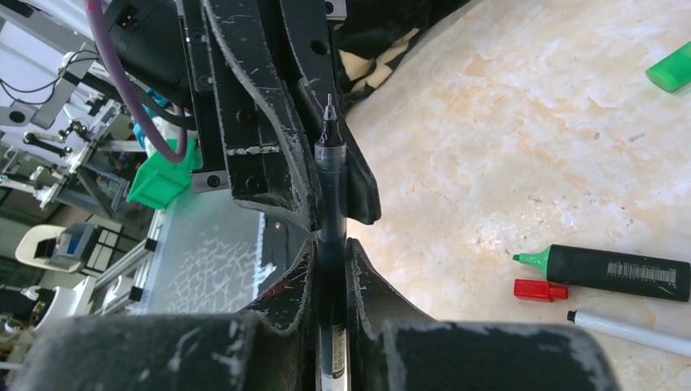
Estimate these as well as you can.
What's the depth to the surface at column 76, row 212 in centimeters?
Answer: About 380 centimeters
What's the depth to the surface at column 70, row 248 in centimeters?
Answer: About 297 centimeters
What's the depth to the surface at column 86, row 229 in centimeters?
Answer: About 312 centimeters
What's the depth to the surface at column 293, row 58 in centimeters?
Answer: About 13 centimeters
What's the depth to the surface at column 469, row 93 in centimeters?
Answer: About 39 centimeters
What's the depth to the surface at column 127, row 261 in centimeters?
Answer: About 84 centimeters
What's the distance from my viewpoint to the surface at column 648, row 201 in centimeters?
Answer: About 24 centimeters
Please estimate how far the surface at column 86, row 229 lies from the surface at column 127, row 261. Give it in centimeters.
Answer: About 290 centimeters
